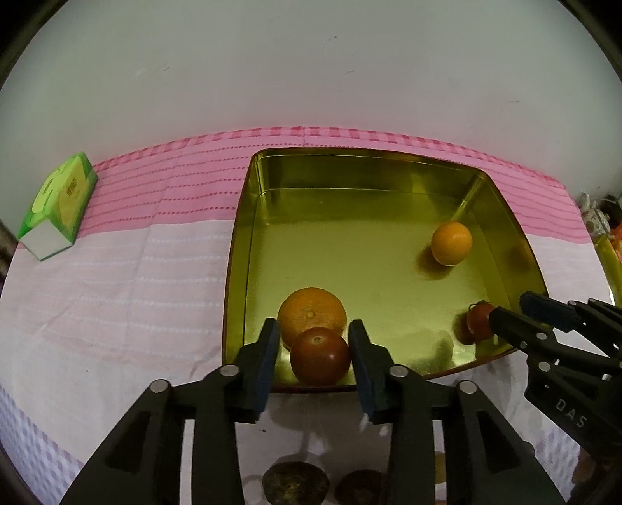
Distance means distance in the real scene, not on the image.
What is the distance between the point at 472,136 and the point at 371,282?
0.317 meters

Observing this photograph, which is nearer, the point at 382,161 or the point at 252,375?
the point at 252,375

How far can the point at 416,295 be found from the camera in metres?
0.177

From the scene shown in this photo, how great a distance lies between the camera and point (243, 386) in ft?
0.242

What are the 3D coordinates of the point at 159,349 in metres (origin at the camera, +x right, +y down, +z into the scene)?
(-0.115, 0.065, 0.145)

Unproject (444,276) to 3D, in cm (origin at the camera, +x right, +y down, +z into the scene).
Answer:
(11.4, 1.2, 18.7)

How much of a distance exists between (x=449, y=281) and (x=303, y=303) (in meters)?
0.133

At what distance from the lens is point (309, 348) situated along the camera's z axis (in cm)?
10.3

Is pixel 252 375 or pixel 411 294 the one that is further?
pixel 411 294

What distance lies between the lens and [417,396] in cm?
6.3

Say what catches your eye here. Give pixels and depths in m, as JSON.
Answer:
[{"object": "dark red round tomato", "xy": [320, 356], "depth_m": 0.100}]

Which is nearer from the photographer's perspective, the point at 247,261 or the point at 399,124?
the point at 247,261

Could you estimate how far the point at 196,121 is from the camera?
26.2 centimetres

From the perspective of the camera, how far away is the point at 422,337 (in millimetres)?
160

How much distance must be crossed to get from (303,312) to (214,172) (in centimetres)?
19.7

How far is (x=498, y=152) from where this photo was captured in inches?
11.69

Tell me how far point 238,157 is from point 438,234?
8.95 inches

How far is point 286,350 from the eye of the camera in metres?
0.153
